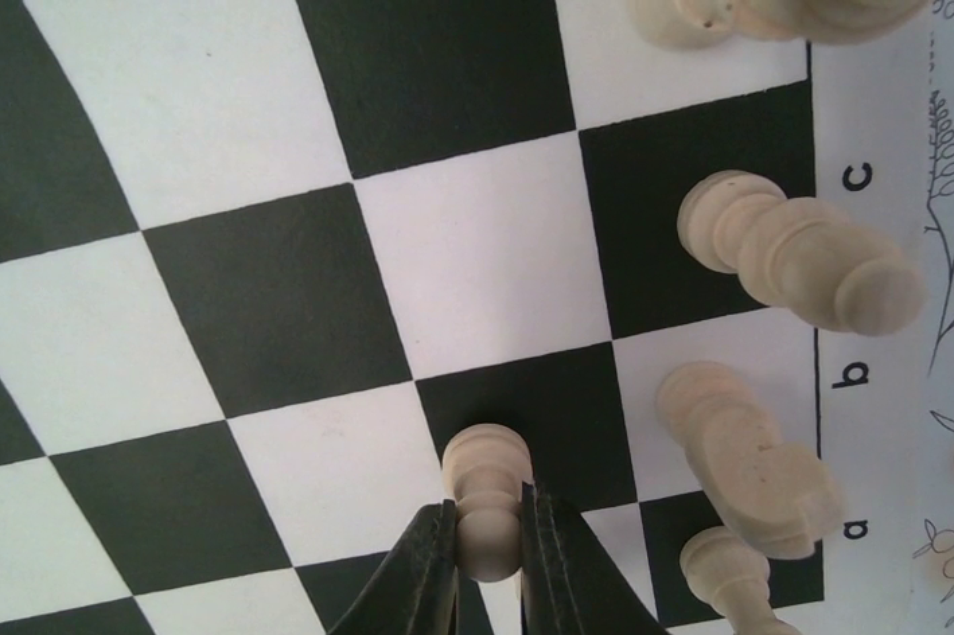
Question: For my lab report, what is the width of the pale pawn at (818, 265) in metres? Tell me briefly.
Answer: That'd be about 0.015 metres.

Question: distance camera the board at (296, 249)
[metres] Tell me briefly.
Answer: Somewhere near 0.098 metres.

